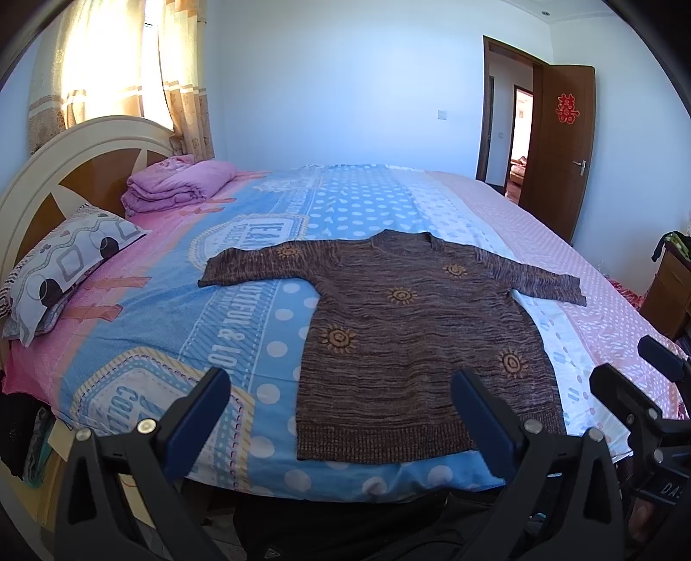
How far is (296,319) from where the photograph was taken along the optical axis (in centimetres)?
42.1

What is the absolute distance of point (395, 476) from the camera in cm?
24.5

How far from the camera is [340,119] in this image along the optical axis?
6.660 feet

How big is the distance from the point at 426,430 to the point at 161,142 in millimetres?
1766

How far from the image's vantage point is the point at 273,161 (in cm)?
225.7

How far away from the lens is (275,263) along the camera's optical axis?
0.554 m

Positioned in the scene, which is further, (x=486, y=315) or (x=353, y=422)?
(x=486, y=315)

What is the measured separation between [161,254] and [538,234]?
4.051ft

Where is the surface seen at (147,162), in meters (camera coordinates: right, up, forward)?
(-1.041, 0.721, 1.035)

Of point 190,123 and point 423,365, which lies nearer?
point 423,365

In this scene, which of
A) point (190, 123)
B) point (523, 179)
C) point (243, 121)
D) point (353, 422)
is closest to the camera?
point (353, 422)

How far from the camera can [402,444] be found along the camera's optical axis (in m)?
0.265

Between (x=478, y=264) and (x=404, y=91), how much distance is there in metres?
2.239

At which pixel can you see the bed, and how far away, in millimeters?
(130,311), 412 millimeters

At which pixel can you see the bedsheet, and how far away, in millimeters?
(242, 302), 453 millimeters

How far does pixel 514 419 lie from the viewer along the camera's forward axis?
0.067m

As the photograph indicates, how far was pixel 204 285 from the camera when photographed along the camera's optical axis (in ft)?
1.603

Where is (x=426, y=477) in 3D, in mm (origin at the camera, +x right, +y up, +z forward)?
(104, -216, 243)

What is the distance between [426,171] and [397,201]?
0.788 meters
